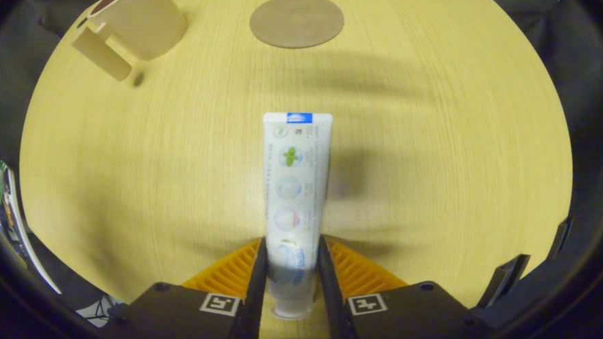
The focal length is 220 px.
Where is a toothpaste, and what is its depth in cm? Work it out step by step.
Pixel: (293, 194)
Edge pixels: (265, 216), (321, 216)
Size in pixels = 321 - 265 = 56 px
Actual size ~ 3.0 cm
Distance from the camera = focal length * actual size / size in pixels = 220 * 3.0 / 56 = 11.8 cm
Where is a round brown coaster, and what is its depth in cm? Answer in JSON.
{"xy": [296, 21], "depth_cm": 18.1}
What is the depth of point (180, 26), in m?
0.175
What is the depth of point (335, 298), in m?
0.072
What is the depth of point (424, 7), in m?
0.189
